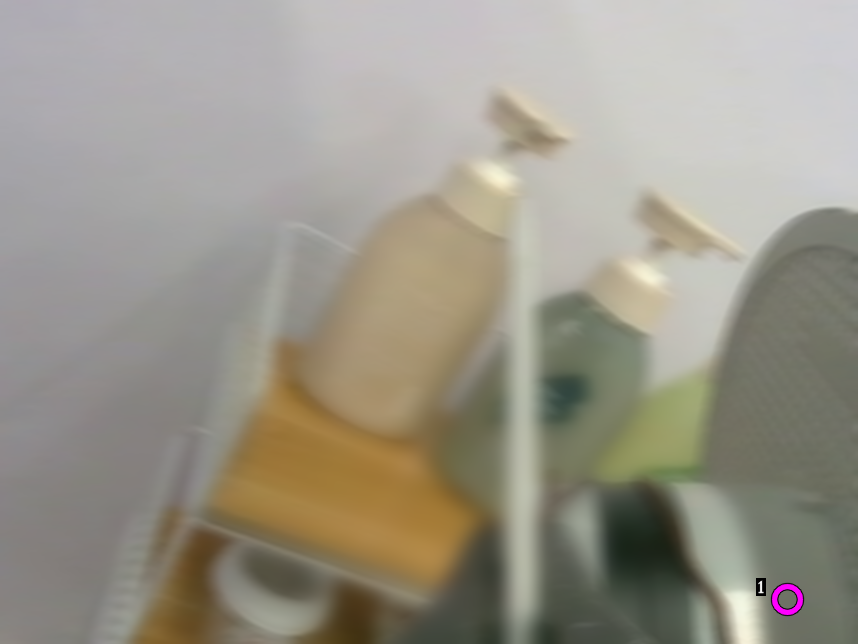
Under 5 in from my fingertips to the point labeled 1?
yes
